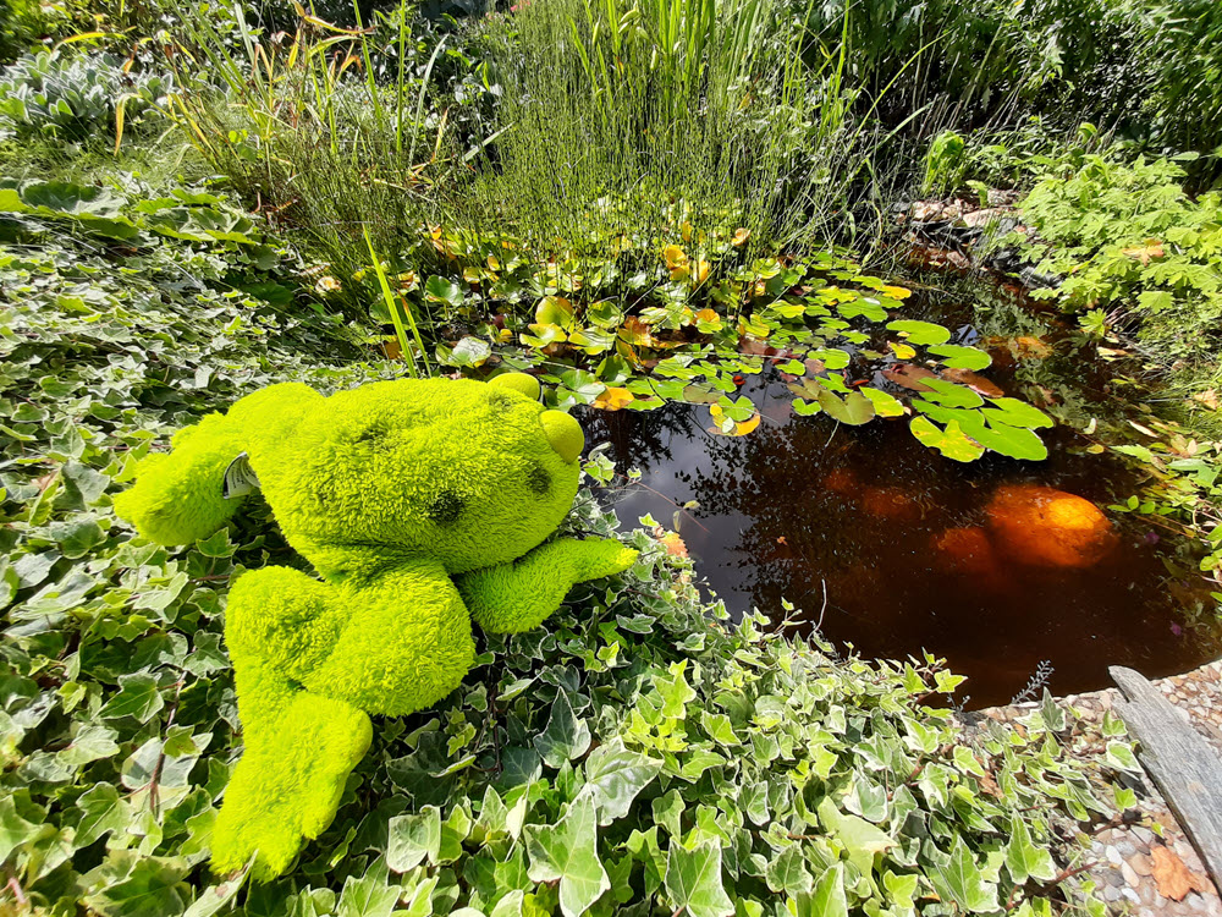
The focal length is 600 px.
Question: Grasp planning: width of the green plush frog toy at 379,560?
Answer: Just about 261 mm.

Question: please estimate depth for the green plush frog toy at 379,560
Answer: It's roughly 402 mm from the lens.

